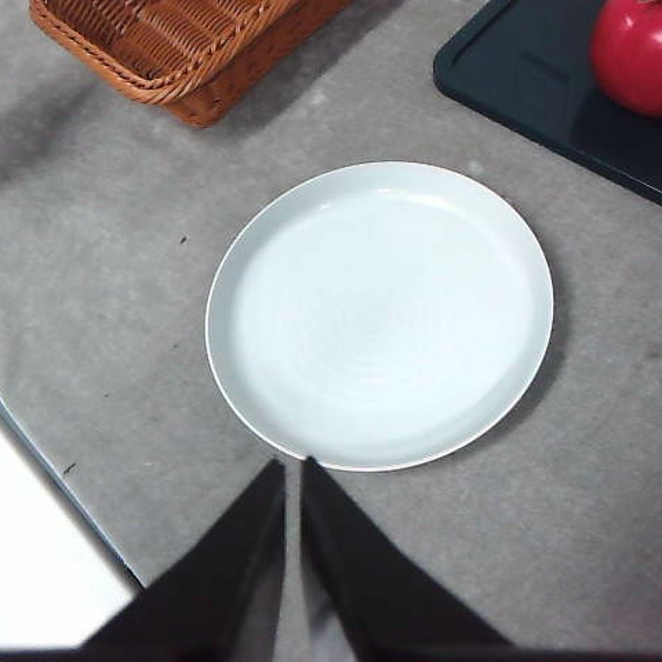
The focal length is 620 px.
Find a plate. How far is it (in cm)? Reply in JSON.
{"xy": [379, 313], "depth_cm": 34.7}
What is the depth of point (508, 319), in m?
0.326
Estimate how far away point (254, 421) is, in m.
0.327
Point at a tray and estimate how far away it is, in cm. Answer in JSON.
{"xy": [526, 76], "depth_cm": 39.0}
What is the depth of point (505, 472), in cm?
29.9
